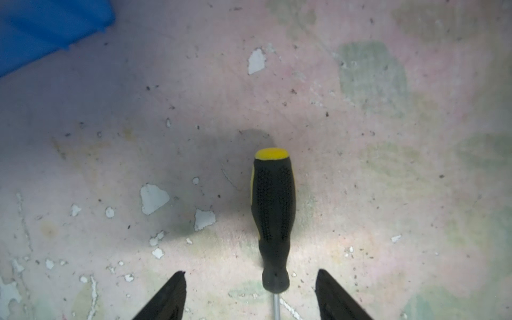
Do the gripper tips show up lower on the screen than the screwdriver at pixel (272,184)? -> yep
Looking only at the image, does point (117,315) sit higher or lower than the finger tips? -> lower
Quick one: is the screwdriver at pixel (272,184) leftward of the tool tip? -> nope
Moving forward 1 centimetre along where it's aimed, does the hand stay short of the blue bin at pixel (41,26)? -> yep
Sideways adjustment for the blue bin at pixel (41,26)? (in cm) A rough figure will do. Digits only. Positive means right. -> -9
